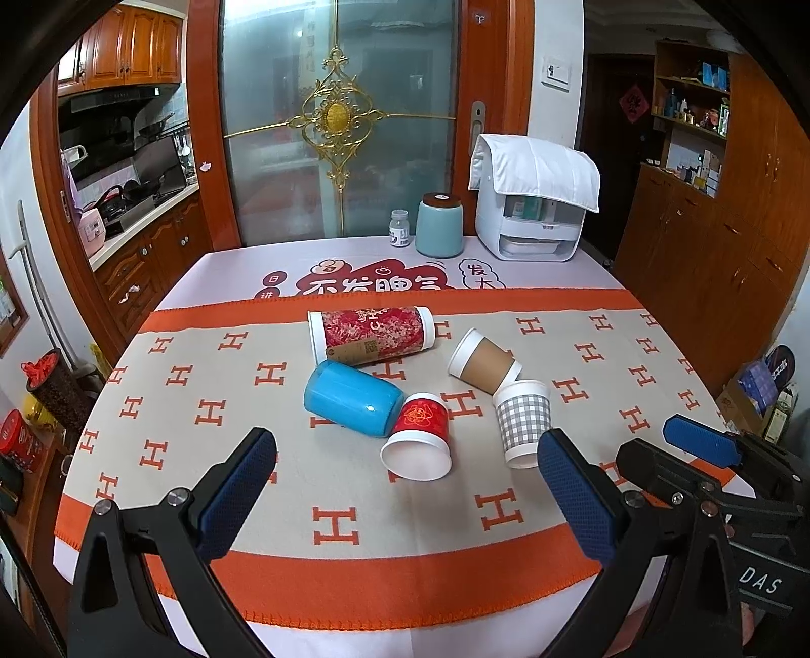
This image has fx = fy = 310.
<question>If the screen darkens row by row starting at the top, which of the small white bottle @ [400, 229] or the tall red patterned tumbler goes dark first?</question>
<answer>the small white bottle</answer>
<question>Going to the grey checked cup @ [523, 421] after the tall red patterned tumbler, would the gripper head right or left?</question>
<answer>right</answer>
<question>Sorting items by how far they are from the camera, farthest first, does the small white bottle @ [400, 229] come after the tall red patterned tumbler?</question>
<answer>no</answer>
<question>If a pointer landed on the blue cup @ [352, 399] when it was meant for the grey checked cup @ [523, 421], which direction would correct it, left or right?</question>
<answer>right</answer>
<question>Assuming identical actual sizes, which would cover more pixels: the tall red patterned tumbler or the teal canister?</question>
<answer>the tall red patterned tumbler</answer>
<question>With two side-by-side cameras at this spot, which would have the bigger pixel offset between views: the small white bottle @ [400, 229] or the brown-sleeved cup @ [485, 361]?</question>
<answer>the brown-sleeved cup</answer>
